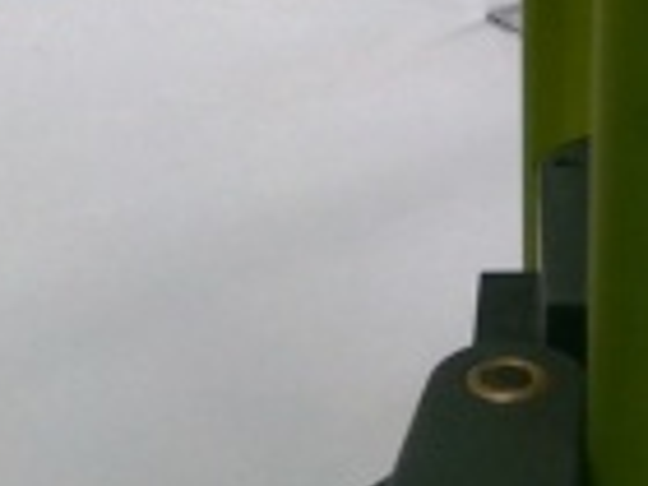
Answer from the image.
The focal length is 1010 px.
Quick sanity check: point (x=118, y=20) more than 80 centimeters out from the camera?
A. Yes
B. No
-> B. No
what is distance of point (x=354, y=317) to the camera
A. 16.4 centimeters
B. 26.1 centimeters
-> B. 26.1 centimeters
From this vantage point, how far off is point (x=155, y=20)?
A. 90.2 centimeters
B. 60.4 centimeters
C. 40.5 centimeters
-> C. 40.5 centimeters
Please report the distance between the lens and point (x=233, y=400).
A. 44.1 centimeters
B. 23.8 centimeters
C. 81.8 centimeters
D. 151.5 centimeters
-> B. 23.8 centimeters
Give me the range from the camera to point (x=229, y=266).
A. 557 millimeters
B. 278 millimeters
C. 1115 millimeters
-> B. 278 millimeters
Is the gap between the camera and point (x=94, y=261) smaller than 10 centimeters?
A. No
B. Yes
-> A. No
